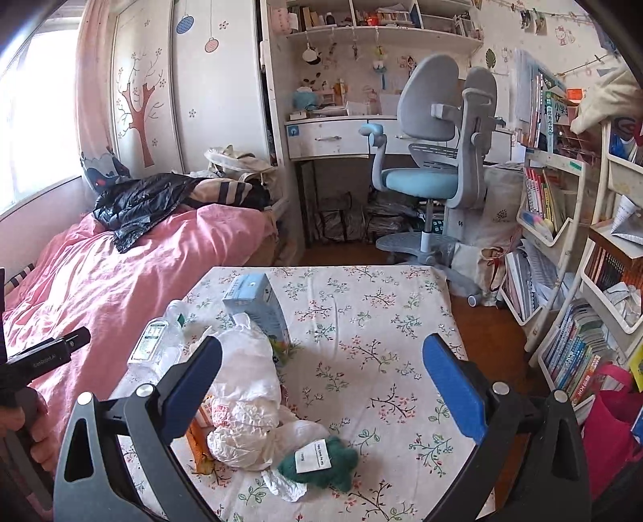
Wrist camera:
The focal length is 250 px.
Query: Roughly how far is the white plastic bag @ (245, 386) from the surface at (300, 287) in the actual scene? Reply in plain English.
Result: Around 10.0 inches.
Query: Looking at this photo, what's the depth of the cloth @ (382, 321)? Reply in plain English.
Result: It's about 14.5 inches away.
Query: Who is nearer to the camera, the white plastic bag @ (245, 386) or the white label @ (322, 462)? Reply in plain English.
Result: The white label is closer to the camera.
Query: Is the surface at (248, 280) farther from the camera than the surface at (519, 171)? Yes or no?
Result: No
